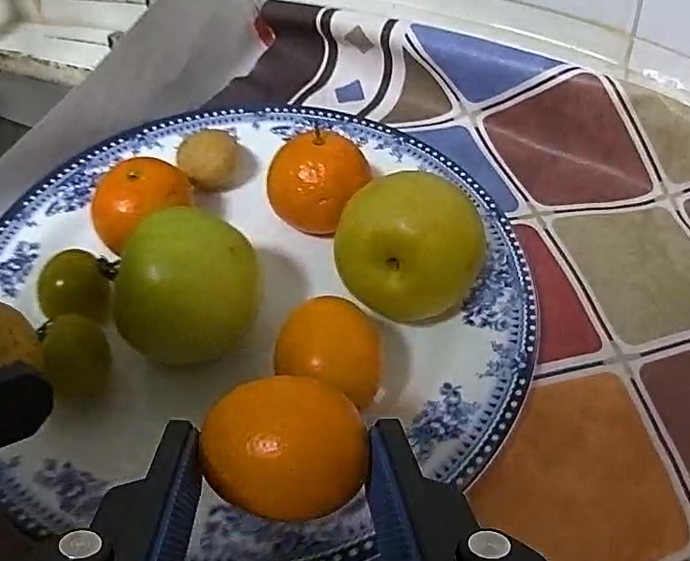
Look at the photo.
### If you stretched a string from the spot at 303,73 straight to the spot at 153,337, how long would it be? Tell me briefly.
~20.3 cm

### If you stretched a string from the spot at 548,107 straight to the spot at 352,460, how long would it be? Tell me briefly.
~21.0 cm

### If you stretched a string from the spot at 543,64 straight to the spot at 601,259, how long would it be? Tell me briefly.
~9.7 cm

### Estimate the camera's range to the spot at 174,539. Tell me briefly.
8.5 cm.

